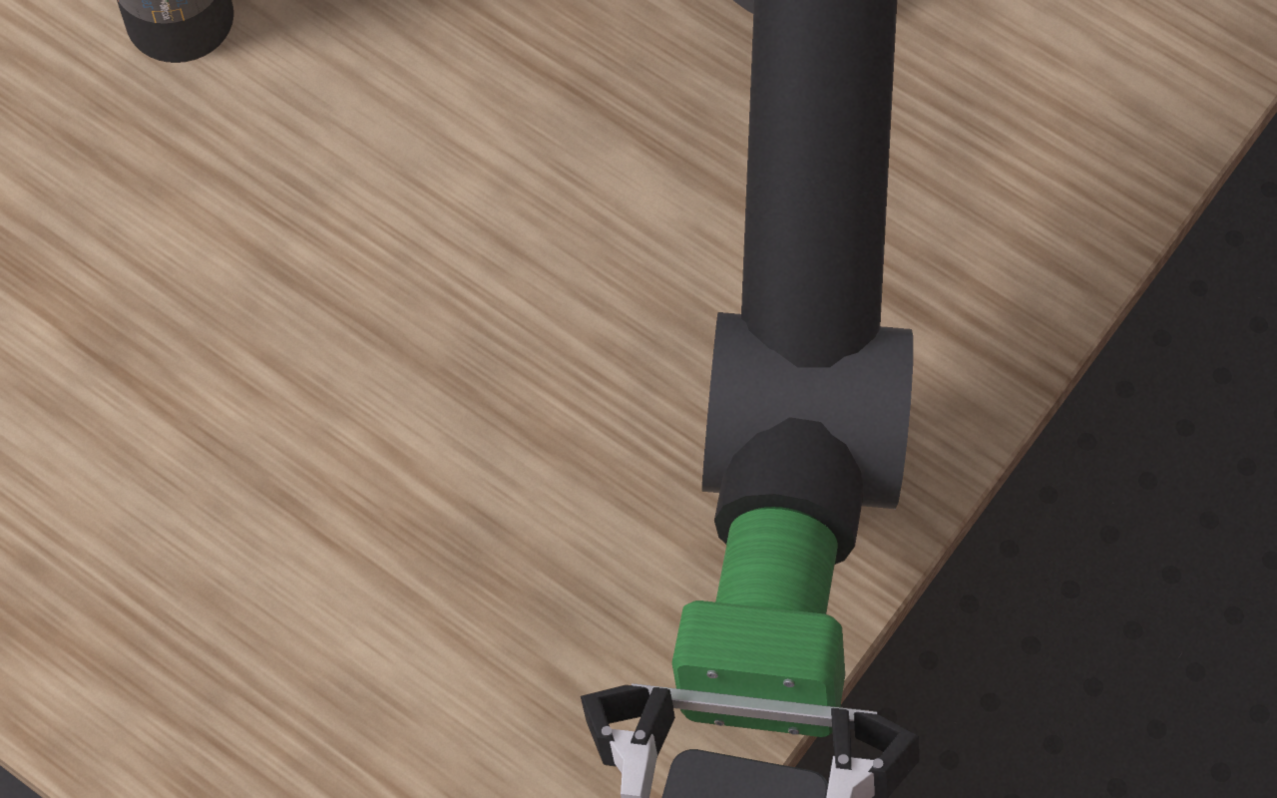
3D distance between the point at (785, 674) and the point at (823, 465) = 11 cm.
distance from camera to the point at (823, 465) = 122 cm.
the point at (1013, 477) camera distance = 202 cm.
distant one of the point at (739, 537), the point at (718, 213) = The point at (718, 213).
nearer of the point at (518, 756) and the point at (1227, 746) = The point at (518, 756).
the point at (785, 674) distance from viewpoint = 116 cm.
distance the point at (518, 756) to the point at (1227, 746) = 81 cm.
